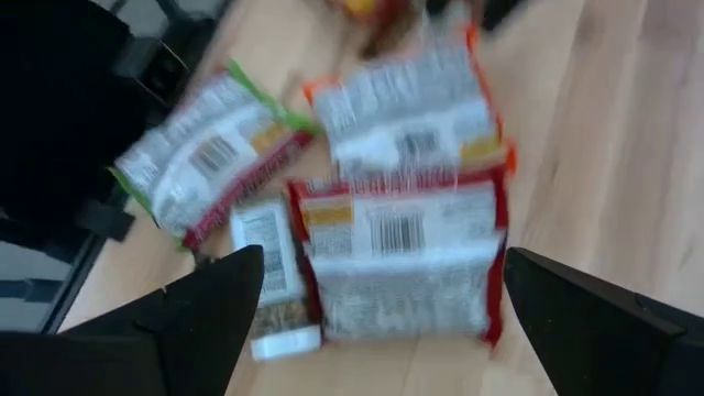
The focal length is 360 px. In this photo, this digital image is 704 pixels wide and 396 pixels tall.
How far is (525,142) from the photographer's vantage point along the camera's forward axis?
0.262m

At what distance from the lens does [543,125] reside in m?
0.263

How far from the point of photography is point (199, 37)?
0.356m

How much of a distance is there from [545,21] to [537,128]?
0.098 meters

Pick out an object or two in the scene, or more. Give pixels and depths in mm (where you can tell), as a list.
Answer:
- snack packet (270, 279)
- red-edged ramen packet (402, 264): 197 mm
- green-edged packet (204, 160): 261 mm

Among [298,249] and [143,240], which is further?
[143,240]

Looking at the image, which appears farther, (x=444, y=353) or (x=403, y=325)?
(x=444, y=353)

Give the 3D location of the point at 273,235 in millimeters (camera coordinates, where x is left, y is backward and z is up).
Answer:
(52, -234, -24)

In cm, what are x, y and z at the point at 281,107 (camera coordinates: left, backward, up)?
(6.0, -30.1, 7.8)

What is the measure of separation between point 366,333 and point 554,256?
133 mm

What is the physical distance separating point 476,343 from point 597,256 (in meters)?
0.096

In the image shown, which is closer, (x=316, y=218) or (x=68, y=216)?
(x=316, y=218)

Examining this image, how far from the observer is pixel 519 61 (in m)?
0.282

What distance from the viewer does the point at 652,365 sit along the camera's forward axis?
61 millimetres

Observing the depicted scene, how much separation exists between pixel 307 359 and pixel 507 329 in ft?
0.443

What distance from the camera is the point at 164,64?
315 mm

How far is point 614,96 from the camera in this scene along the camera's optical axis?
25.9 centimetres

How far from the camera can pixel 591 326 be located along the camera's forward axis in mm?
74
